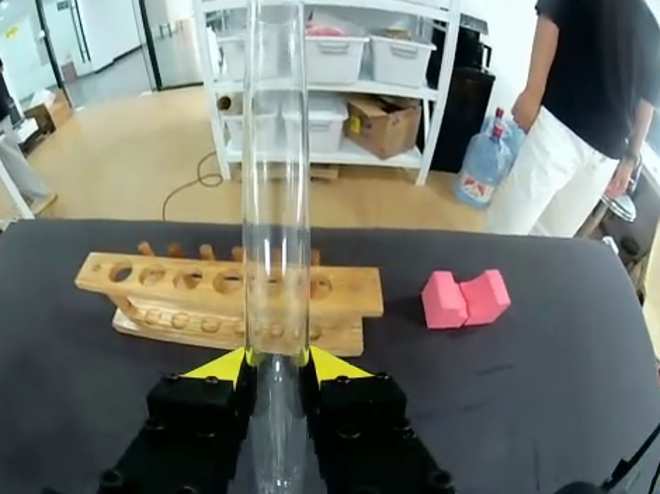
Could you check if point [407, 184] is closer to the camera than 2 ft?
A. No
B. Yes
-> A.
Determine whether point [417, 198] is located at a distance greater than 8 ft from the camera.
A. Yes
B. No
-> B.
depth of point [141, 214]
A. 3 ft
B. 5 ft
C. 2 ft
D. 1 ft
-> B.
